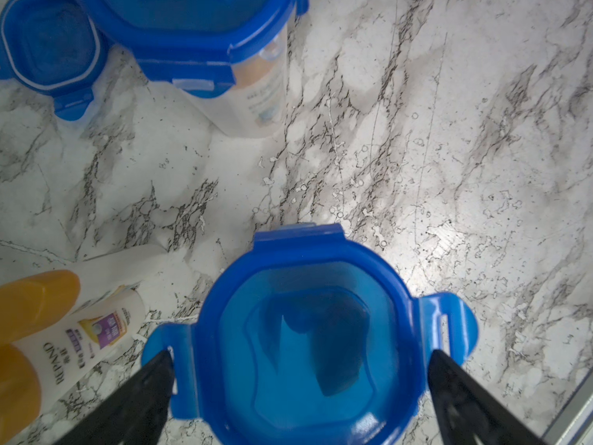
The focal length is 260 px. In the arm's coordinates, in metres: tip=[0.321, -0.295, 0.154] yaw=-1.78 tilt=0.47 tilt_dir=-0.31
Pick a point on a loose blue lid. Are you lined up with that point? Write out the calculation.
Loose blue lid: pixel (49, 43)
Going straight down, the gripper lands at: (295, 359)
Offset right in the picture ≈ -0.195 m
Offset up in the picture ≈ 0.181 m
Picture right, in the arm's axes = (cos(yaw), sin(yaw)) = (cos(-1.78), sin(-1.78)) = (-0.208, -0.978)
Picture up, in the arm's axes = (-sin(yaw), cos(yaw)) = (0.978, -0.208)
Move = offset right · picture right + offset up · picture up = -0.195 · (-0.208, -0.978) + 0.181 · (0.978, -0.208) = (0.218, 0.153) m
Target = tip + move = (0.321, -0.295) + (0.218, 0.153) = (0.539, -0.142) m
Length of the move = √(0.218² + 0.153²) = 0.266 m
Lined up (within 0.02 m)? 0.266 ≥ 0.02, so no
